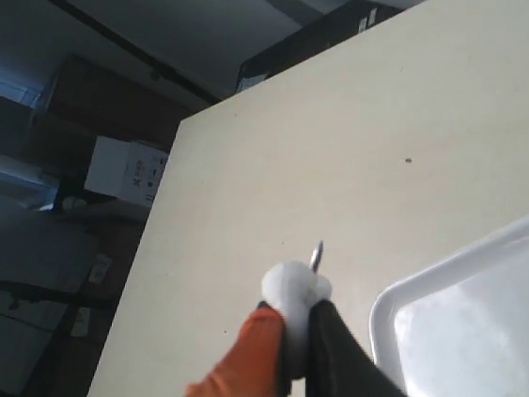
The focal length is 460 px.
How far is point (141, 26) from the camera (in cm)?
124.6
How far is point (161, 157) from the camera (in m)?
1.675
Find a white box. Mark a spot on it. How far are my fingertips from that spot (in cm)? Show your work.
Where the fingertips would meet: pixel (297, 328), depth ~ 12.0 cm
White box: pixel (126, 169), depth ~ 160.5 cm
Forward = object depth - fingertip depth = 160.5 - 12.0 = 148.5 cm
Right of the fingertips ~ -59.6 cm
Down from the fingertips ~ -15.6 cm
Total distance = sqrt(forward**2 + right**2 + down**2) = sqrt(148.5**2 + (-59.6)**2 + (-15.6)**2) = 160.8 cm
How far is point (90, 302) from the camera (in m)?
1.573
